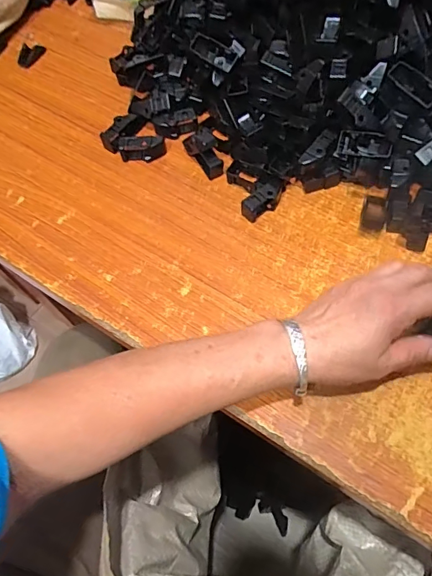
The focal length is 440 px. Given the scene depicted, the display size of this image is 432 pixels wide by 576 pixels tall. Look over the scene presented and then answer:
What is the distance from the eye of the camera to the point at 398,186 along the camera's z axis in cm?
42.1

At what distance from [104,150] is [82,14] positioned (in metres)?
0.265

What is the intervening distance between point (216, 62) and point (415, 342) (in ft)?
1.150

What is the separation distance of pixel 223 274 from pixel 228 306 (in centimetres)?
3.4

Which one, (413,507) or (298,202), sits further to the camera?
(298,202)

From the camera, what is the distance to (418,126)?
402 mm

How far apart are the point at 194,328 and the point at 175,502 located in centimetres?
24.4

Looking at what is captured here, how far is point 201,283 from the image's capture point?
0.426 meters

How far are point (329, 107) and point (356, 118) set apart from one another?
0.044m

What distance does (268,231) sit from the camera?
0.450 m

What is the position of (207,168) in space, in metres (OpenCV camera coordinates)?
(-0.009, -0.128, 0.476)

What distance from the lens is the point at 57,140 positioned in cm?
52.9

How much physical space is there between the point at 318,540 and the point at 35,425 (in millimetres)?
373

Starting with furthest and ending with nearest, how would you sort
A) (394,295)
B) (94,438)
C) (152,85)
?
(152,85)
(394,295)
(94,438)

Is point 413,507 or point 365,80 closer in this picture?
point 413,507

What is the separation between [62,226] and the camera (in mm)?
472

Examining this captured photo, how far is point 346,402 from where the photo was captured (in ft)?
1.194

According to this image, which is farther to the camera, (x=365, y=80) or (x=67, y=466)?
(x=365, y=80)

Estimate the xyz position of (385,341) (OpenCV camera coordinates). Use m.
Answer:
(0.126, 0.040, 0.318)

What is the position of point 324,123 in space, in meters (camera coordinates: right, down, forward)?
(0.110, -0.166, 0.446)

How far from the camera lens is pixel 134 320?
412mm

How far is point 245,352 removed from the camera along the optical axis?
323mm

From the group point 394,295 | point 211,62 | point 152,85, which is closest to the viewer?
point 394,295
